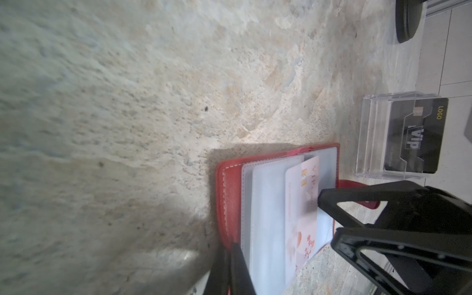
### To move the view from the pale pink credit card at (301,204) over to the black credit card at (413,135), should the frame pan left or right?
Right

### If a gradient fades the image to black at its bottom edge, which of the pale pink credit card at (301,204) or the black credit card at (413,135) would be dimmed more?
The pale pink credit card

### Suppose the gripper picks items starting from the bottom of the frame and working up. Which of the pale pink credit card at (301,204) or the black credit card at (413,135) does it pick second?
The black credit card

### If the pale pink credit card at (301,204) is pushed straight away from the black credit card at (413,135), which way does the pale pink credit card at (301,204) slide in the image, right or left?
Left

